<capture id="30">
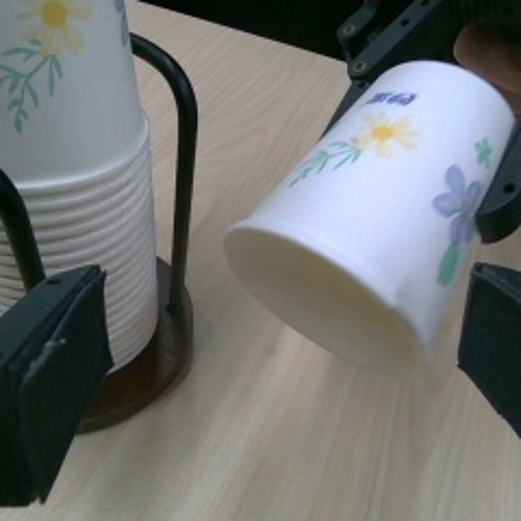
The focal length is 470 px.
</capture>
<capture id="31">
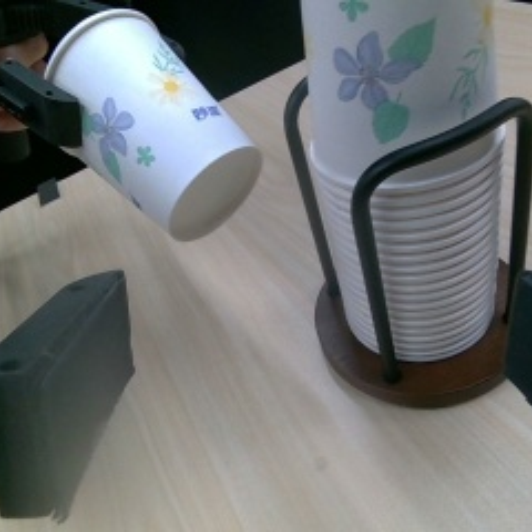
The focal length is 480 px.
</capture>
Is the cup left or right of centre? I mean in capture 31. left
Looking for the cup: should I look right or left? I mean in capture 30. right
